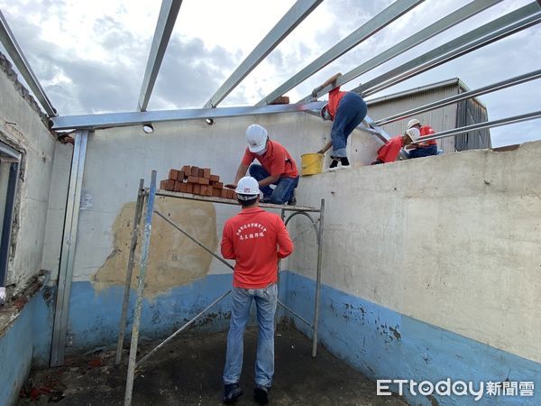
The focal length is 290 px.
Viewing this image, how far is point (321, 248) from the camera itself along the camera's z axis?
3291 millimetres

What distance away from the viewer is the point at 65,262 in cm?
293

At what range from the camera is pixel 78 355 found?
9.92 feet

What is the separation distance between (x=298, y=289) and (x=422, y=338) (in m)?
1.83

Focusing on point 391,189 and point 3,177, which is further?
point 391,189

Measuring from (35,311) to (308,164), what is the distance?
11.5ft

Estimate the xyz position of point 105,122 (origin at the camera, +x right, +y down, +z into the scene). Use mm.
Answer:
(-1715, -841, 2982)

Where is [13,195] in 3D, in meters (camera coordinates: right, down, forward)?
(-1.87, -0.06, 2.08)

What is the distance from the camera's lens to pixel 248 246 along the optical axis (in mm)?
2506

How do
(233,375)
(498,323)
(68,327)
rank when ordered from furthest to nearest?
1. (68,327)
2. (233,375)
3. (498,323)

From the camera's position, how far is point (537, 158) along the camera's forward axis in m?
1.89

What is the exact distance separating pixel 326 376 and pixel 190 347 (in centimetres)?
157

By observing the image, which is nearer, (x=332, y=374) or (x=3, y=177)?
(x=3, y=177)

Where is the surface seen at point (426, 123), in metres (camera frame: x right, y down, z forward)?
(3.51, -1.79, 6.42)

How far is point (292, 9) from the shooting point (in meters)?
1.99

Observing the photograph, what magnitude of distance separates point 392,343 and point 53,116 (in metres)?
3.85

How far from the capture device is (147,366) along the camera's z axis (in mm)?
2900

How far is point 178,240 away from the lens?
3.53 metres

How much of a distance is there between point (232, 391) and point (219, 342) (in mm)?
1157

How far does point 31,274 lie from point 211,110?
251 cm

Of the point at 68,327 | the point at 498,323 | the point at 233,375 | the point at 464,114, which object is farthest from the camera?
the point at 464,114

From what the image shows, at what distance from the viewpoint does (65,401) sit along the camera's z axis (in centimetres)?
235

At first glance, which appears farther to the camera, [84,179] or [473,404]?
[84,179]
